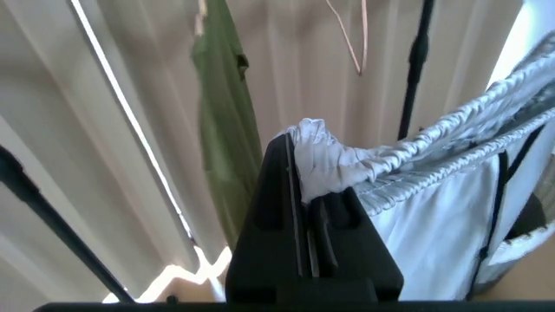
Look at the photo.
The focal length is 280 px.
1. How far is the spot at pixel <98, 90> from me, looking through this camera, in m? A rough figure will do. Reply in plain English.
The spot at pixel <98, 90> is at a depth of 0.62 metres.
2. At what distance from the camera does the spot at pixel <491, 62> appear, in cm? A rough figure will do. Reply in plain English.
The range from the camera to the spot at pixel <491, 62> is 103 centimetres.
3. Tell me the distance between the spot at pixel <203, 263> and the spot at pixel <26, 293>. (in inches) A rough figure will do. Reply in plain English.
The real-world distance between the spot at pixel <203, 263> and the spot at pixel <26, 293> is approximately 21 inches.
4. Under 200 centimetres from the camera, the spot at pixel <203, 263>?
Yes.
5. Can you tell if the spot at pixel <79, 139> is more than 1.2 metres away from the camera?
No.
